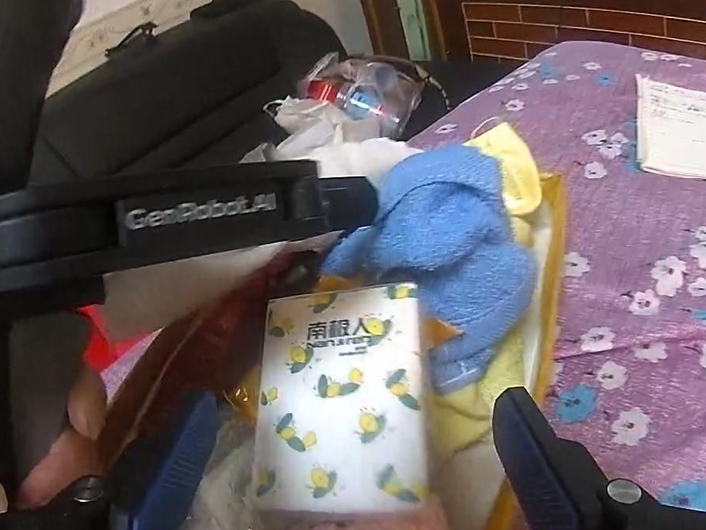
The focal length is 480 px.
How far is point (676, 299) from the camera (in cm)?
22.6
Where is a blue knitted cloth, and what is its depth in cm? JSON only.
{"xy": [440, 230], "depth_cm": 17.2}
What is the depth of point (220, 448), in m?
0.17
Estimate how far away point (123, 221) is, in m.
0.09
